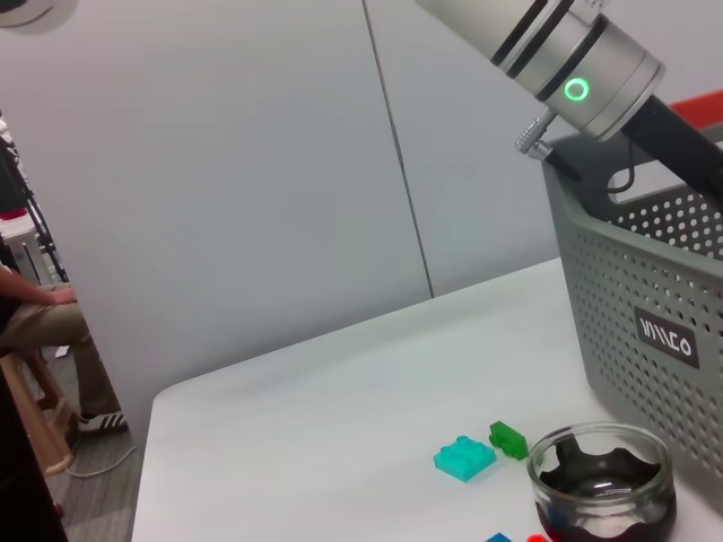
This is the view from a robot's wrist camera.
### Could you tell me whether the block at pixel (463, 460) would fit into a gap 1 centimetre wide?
No.

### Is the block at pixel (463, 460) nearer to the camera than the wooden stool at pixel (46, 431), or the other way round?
The block.

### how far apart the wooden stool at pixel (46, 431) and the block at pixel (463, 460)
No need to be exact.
238 centimetres.

